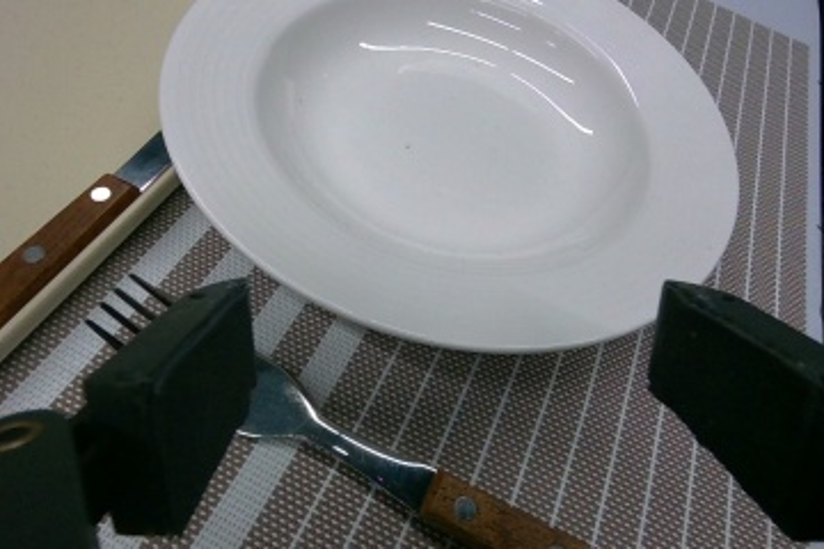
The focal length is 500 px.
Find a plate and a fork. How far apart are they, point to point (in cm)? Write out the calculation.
Plate: pixel (454, 156), depth ≈ 20.2 cm
Fork: pixel (461, 508), depth ≈ 13.3 cm
Gap in the image plane ≈ 11.1 cm
Depth gap = 20.2 - 13.3 = 6.9 cm
Total distance = √(gap in the image plane² + depth gap²) = √(11.1² + 6.9²) = 13.1 cm
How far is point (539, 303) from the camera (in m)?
0.144
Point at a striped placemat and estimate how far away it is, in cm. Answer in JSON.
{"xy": [545, 426], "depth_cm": 15.8}
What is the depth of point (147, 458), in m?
0.065
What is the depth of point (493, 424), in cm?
15.6
